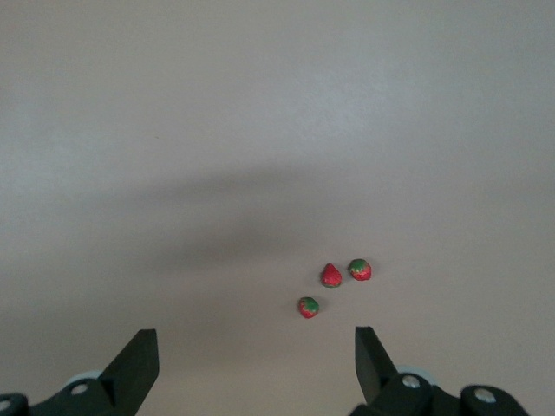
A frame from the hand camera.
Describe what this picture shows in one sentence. Three small red strawberries with green tops lie on a plain greyish-beige surface, with two black gripper fingers visible at the bottom corners.
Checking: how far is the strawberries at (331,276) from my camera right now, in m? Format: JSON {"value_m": 0.53}
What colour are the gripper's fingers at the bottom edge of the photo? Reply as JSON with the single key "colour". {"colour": "black"}
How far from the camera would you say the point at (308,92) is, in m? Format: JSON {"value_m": 0.49}
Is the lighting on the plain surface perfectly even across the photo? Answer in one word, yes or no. No
